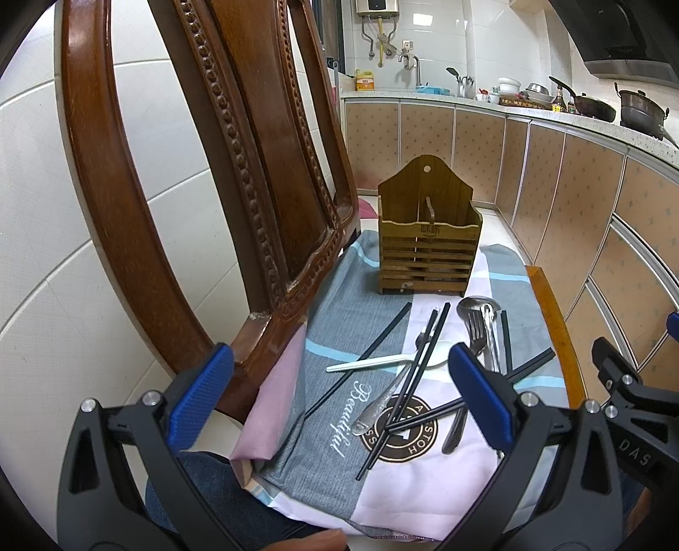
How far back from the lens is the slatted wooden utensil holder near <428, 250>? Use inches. approx. 13.5 inches
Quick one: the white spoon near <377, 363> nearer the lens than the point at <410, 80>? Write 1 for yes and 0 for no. 1
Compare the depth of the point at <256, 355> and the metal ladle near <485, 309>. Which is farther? the metal ladle near <485, 309>
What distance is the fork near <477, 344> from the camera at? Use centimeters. approx. 29.4 centimeters
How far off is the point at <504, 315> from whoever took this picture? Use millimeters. approx. 326 millimeters
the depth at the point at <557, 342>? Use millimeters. approx. 273 millimeters
